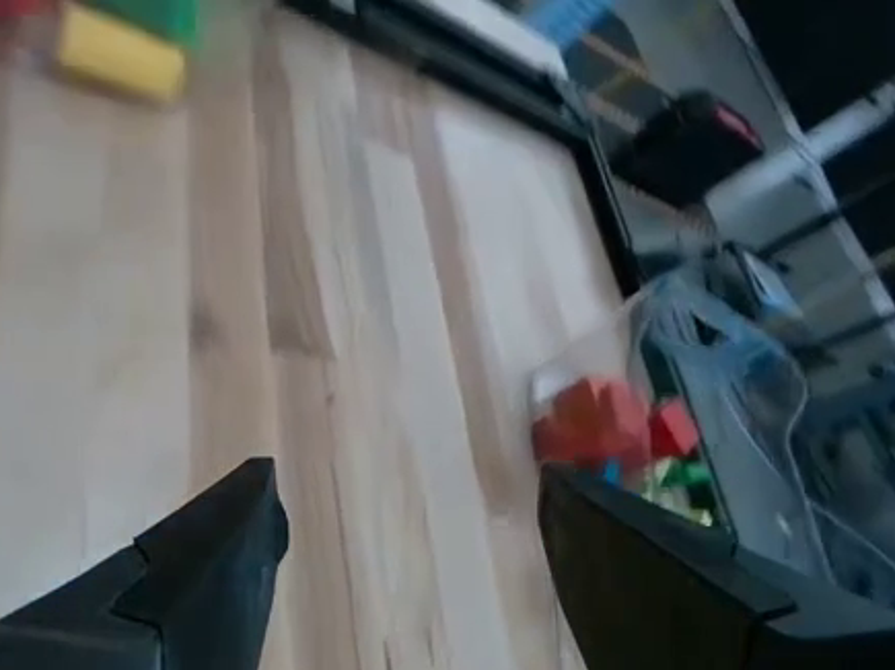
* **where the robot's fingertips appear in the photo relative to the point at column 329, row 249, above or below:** Below
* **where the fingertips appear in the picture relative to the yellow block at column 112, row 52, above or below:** Below
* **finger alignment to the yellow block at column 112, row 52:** Left: 5.2in / up: 3.5in
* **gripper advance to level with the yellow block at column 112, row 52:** 11.0in
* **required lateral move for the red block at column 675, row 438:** Right
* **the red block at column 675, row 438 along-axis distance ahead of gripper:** 11.2in
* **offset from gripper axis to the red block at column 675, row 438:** Right: 7.6in / down: 5.1in
